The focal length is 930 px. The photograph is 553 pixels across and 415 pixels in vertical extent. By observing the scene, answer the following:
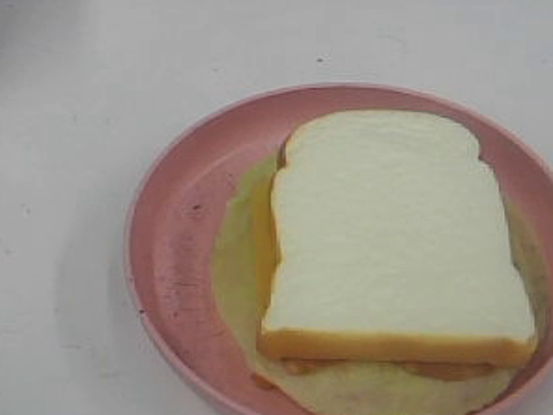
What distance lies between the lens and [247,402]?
1.273 feet

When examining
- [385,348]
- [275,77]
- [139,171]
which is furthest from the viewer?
[275,77]

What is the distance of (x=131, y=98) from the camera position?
53.7cm

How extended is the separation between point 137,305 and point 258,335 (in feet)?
0.19

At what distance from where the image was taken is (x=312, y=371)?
386 millimetres

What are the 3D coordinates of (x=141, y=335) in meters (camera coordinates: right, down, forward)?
(-0.062, 0.059, 0.424)

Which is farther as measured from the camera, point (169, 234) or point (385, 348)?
point (169, 234)

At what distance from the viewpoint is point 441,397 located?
0.38 m

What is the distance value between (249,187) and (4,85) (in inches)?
7.23

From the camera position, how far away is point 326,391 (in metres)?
0.38

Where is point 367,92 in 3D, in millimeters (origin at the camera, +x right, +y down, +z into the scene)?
(47, -59, 491)

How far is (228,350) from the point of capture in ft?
1.33

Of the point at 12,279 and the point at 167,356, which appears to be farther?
the point at 12,279

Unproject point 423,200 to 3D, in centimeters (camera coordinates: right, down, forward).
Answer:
(6.4, -0.3, 41.2)

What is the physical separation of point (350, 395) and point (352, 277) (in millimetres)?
49

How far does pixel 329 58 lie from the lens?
1.841 feet

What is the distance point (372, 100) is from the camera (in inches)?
19.29

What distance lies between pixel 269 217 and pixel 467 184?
3.51 inches

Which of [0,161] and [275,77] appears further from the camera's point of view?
[275,77]

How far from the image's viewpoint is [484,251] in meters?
0.40

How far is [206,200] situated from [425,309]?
0.452 feet

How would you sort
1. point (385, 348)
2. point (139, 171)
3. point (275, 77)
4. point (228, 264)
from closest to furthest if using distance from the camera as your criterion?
1. point (385, 348)
2. point (228, 264)
3. point (139, 171)
4. point (275, 77)

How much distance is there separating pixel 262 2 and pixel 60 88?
5.63 inches
